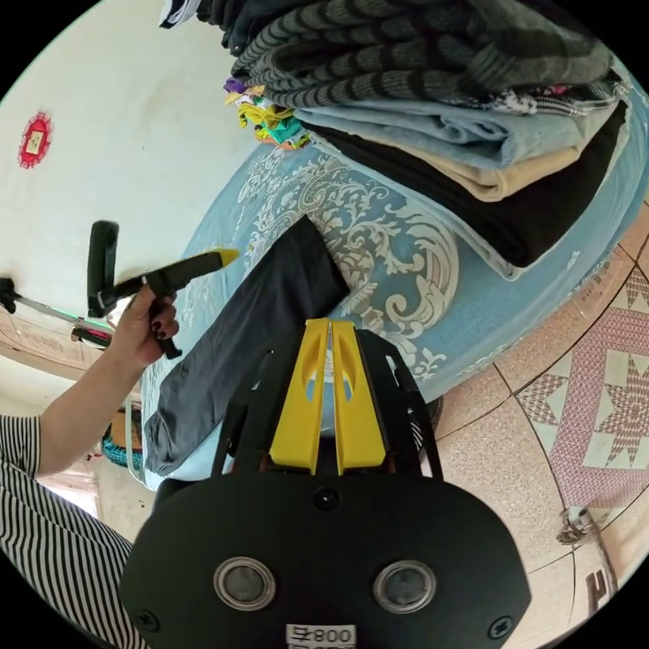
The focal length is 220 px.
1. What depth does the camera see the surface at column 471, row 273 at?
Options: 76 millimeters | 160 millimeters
160 millimeters
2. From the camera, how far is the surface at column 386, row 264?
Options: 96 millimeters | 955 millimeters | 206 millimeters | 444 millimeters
206 millimeters
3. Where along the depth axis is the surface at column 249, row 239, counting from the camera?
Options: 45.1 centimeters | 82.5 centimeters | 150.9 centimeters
45.1 centimeters
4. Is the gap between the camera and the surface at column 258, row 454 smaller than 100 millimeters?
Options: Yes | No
Yes
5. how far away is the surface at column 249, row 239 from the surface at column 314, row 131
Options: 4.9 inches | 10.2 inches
10.2 inches
